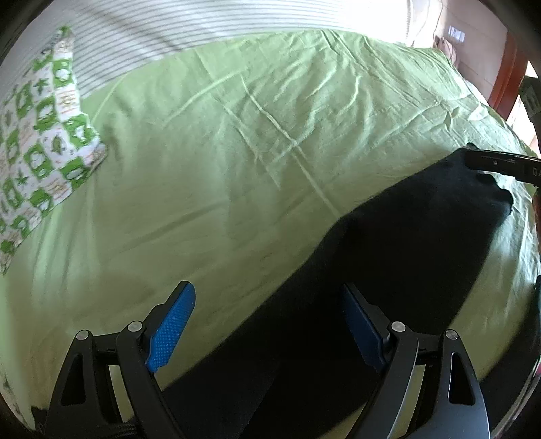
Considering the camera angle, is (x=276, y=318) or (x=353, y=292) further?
(x=276, y=318)

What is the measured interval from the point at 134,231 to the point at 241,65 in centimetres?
24.6

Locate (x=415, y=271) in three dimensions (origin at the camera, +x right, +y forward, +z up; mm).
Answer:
(101, 111, -32)

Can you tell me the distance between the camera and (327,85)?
0.206 m

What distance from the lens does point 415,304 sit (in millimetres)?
102

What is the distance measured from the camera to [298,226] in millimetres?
147

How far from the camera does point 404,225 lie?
0.419ft

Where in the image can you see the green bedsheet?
[219, 162]

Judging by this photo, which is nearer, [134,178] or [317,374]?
[317,374]

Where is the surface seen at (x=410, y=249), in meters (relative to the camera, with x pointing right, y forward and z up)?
(0.101, 0.119, -0.017)

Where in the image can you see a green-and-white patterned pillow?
(37, 135)

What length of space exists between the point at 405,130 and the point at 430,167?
0.052m

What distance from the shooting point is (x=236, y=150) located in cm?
18.3

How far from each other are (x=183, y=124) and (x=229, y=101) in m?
0.060

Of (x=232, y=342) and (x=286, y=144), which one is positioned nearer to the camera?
(x=232, y=342)

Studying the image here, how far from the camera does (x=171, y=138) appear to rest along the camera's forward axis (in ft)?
0.616

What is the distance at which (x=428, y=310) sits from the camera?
9.7 cm

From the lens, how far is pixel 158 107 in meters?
0.195

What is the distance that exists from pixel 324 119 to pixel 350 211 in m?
0.105
